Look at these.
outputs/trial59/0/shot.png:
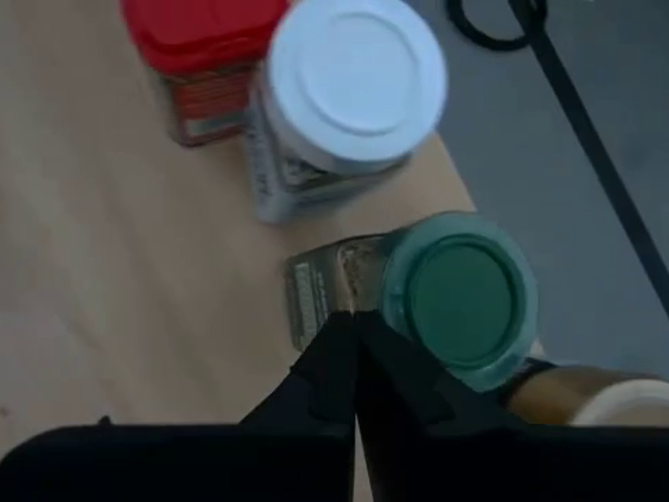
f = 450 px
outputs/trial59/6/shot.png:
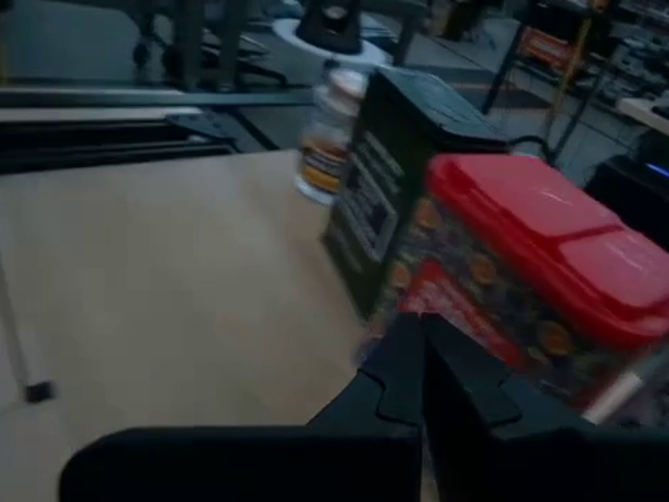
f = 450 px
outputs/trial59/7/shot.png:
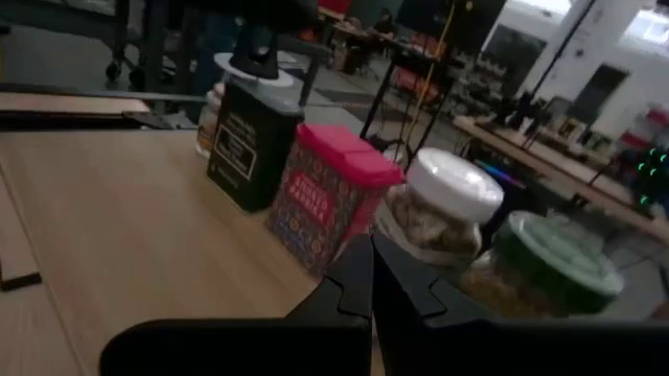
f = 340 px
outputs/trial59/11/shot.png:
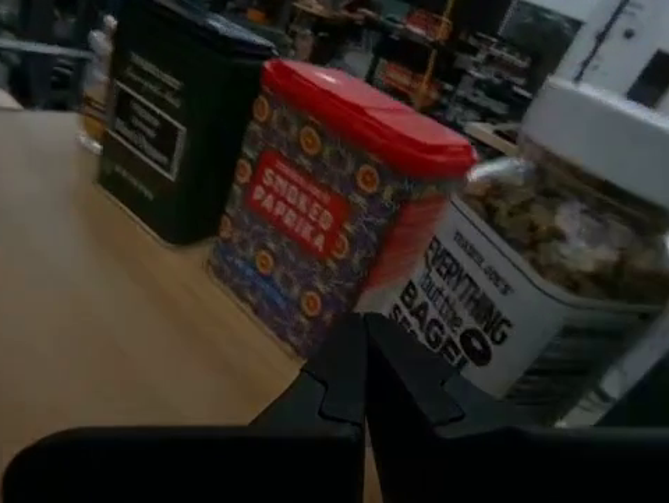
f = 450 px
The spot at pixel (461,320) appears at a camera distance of 10.8 centimeters.
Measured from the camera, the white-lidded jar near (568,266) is 9.4 centimeters away.
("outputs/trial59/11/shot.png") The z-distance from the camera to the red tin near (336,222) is 14.1 centimeters.
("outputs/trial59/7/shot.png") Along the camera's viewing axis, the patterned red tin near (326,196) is 20.9 centimeters out.
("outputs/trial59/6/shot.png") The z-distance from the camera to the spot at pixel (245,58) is 268.0 centimeters.
